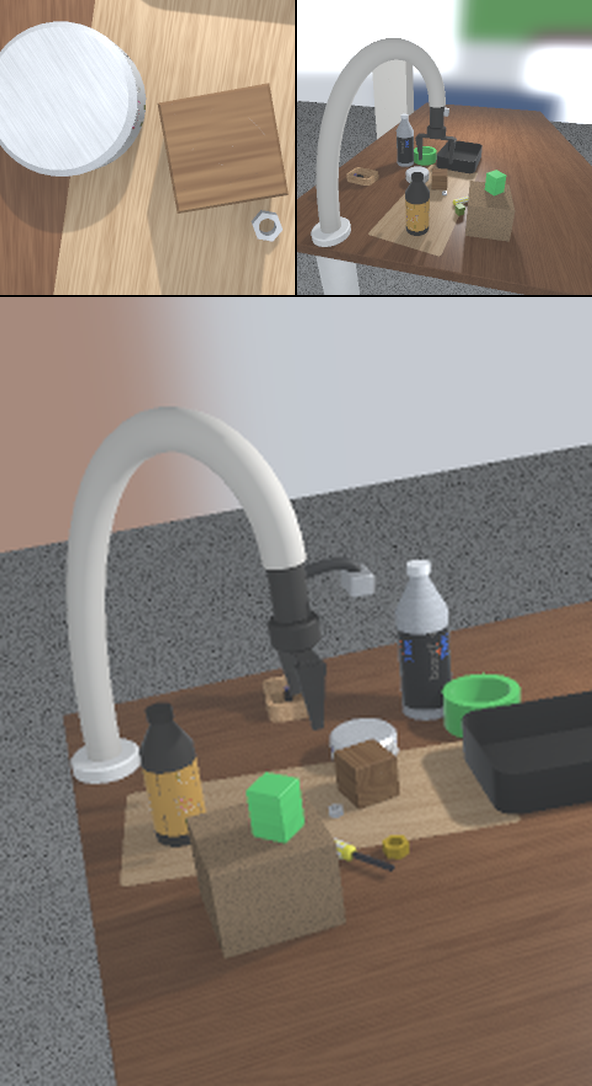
<question>For the nut at x=270, y=233 and the cube at x=222, y=148, whose distance to the camera is larger? Reply in plain English.</question>
<answer>Between the nut at x=270, y=233 and the cube at x=222, y=148, the object deeper in the scene is the nut.</answer>
<question>Depth estimate for point x=269, y=283, please. (in centimeters) Reply in plain English.</question>
<answer>The camera's distance to point x=269, y=283 comes out to 24.9 cm.</answer>
<question>The can at x=64, y=99 is how far from the camera in centimeters? Reply in plain English.</question>
<answer>The camera's distance to the can at x=64, y=99 comes out to 22.9 cm.</answer>
